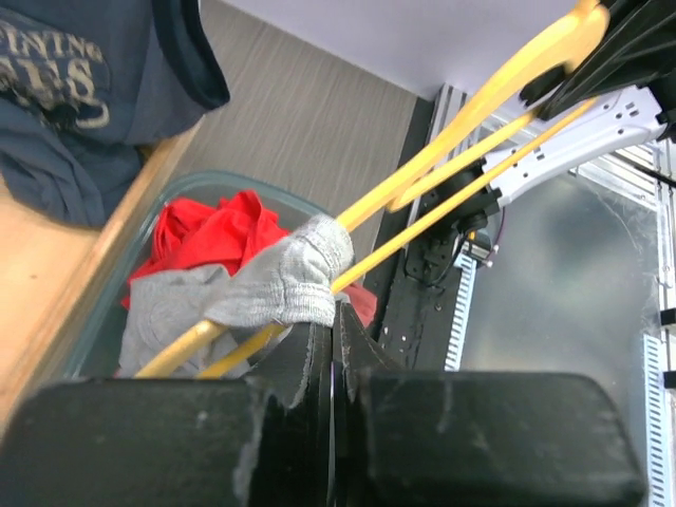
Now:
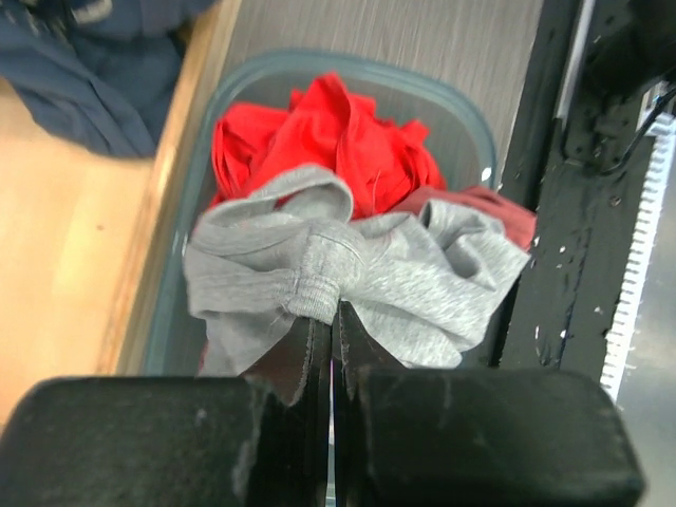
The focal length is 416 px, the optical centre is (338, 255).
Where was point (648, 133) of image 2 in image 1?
[456, 265]
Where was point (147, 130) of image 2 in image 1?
[103, 207]
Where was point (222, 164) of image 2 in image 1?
[161, 235]
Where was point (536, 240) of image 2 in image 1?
[385, 329]
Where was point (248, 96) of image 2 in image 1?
[189, 195]
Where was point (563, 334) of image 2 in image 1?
hidden
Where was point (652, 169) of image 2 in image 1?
[461, 290]
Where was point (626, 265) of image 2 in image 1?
[447, 354]
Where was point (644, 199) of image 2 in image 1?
[457, 309]
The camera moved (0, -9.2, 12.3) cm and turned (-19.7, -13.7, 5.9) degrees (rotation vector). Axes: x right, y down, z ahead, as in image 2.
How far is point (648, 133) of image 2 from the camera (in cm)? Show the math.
Match in image 1: (456, 265)
Lens distortion: small
Corrected for the turn = (456, 265) rotated by (19.7, 13.7, -5.9) degrees = (579, 89)
Parallax in x = 579 - 648 = -69 px
Pixels from centre = 579 - 338 = 241 px
Depth = (focal length × move right - pixels from centre × move ahead) / parallax = (416 × 0 - 241 × 12.3) / (-69) = (0 - 2964.3) / (-69) = -2964.3 / (-69) = 43.0 cm
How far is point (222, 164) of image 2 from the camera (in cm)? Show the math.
Match in image 1: (161, 235)
Lens distortion: small
Corrected for the turn = (161, 235) rotated by (19.7, 13.7, -5.9) degrees = (254, 104)
Parallax in y = 104 - 164 = -60 px
Pixels from centre = 104 - 255 = -151 px
Depth = (focal length × move down - pixels from centre × move ahead) / parallax = (416 × (-9.2) - (-151) × 12.3) / (-60) = (-3827.2 - (-1857.3)) / (-60) = -1969.9 / (-60) = 32.8 cm
